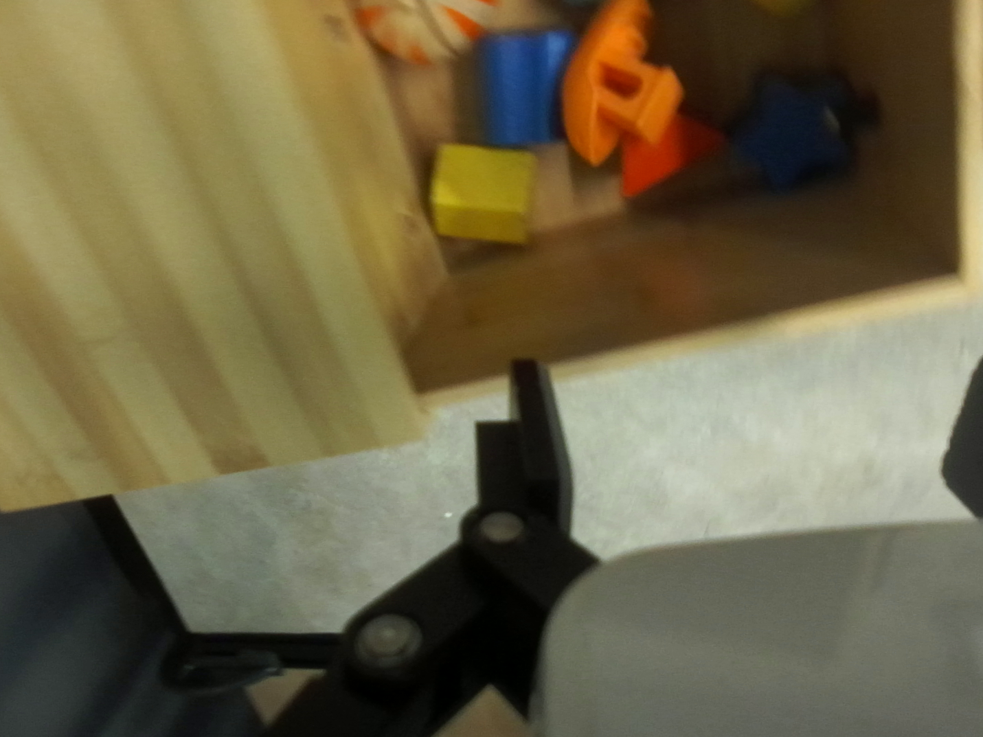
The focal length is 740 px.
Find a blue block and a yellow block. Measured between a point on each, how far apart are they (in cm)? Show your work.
Blue block: pixel (524, 86), depth ≈ 28.0 cm
Yellow block: pixel (482, 194), depth ≈ 30.3 cm
Offset across the image ≈ 3.9 cm
Depth offset = 30.3 - 28.0 = 2.3 cm
Distance = sqrt(offset across the image^2 + depth offset^2) = sqrt(3.9^2 + 2.3^2) = 4.5 cm
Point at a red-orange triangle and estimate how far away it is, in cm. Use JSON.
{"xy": [665, 152], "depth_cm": 29.7}
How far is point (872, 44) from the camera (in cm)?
23.5
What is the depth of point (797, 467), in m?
0.402
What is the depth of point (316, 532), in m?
0.496
